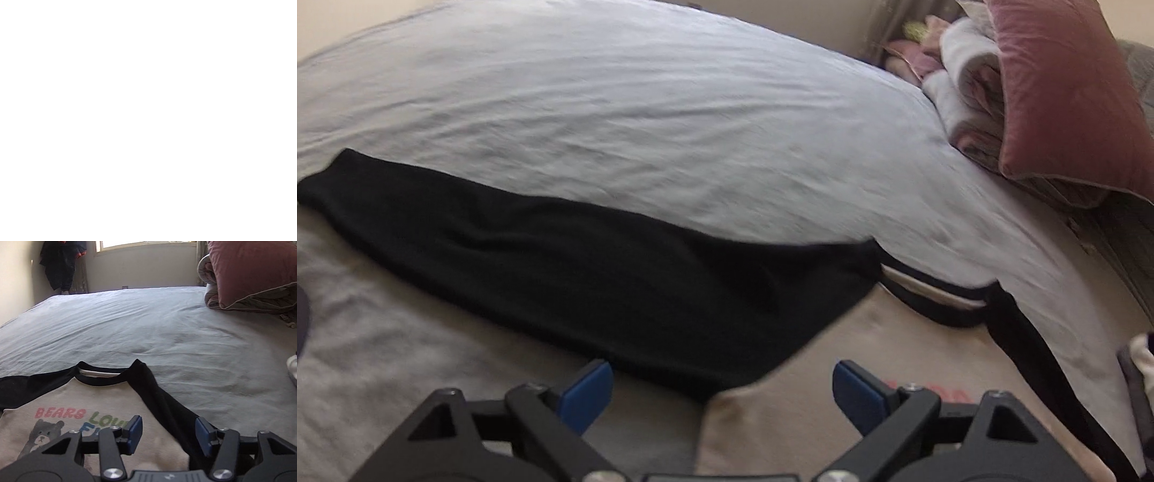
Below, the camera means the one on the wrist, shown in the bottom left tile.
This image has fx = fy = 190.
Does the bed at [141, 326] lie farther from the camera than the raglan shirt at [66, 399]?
Yes
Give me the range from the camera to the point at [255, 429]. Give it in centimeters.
About 22.8 centimeters from the camera.
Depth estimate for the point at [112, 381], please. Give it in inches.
I'd estimate 14.1 inches.
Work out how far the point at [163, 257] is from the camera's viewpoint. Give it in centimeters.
I'd say 213.8 centimeters.
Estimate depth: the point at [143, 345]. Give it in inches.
It's about 19.7 inches away.
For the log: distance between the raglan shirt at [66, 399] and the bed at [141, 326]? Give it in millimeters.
Close to 377 millimeters.
